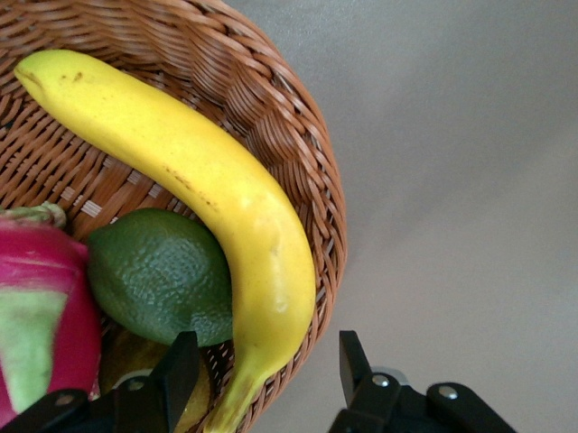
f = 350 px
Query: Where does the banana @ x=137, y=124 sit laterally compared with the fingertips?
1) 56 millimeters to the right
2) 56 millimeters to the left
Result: 2
